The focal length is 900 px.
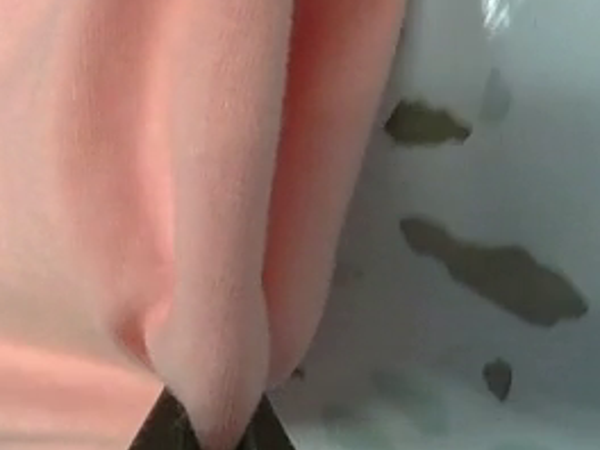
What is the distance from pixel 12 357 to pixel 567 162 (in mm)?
127

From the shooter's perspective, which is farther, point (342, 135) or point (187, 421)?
point (342, 135)

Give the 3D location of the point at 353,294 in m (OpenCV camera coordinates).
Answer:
(0.009, 0.013, 0.161)

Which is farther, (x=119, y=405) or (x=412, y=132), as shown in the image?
(x=119, y=405)

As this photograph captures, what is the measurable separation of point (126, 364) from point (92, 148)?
1.84 inches

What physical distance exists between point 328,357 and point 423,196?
0.042 metres

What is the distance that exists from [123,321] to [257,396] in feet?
0.140

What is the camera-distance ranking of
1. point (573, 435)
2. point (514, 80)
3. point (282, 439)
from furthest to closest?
point (573, 435)
point (514, 80)
point (282, 439)

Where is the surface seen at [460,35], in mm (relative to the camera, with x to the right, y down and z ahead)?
(22, -27, 130)

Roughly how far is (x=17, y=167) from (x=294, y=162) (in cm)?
6.0

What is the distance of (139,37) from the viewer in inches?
5.56

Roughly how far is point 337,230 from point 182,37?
0.039 meters

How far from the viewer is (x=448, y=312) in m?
0.153

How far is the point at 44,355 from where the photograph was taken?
0.190 meters

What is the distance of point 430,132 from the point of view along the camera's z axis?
0.139 metres

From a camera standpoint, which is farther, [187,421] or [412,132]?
[412,132]

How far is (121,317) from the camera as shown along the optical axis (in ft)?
0.524

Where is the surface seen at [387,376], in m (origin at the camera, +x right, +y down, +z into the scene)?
(0.016, 0.028, 0.166)

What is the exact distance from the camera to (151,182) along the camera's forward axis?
151mm

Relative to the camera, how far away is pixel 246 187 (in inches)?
5.03

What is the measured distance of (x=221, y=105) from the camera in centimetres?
12.5

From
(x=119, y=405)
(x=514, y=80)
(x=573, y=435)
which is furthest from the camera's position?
(x=119, y=405)

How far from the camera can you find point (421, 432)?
0.169m
